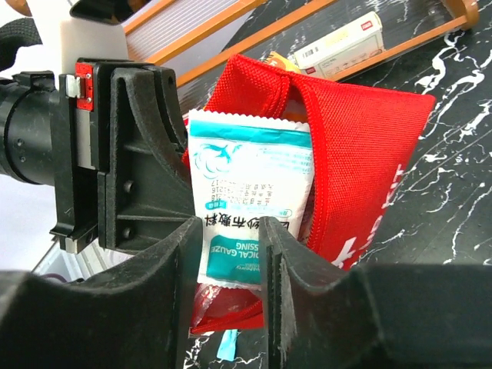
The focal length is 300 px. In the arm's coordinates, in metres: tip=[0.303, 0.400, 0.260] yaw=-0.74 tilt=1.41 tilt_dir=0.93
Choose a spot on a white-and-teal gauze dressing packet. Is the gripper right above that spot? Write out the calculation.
White-and-teal gauze dressing packet: at (250, 177)
Going straight down, the gripper lands at: (346, 291)
Error right in the picture ≈ 0.022 m (as if seen from straight overhead; perspective puts the point's pixel left of the landing spot)
Error up in the picture ≈ 0.010 m
Picture right, in the arm's axes = (cos(yaw), sin(yaw)) = (cos(-0.74), sin(-0.74)) = (0.738, -0.674)
Picture up, in the arm's axes = (-sin(yaw), cos(yaw)) = (0.674, 0.738)
Move = error right × picture right + error up × picture up = 0.022 × (0.738, -0.674) + 0.010 × (0.674, 0.738) = (0.023, -0.007) m
Target = tip + move = (0.303, 0.400) + (0.023, -0.007) = (0.326, 0.393) m
Distance to move = √(0.023² + (-0.007)²) = 0.024 m
Lined up (within 0.02 m)? 0.024 ≥ 0.02, so no
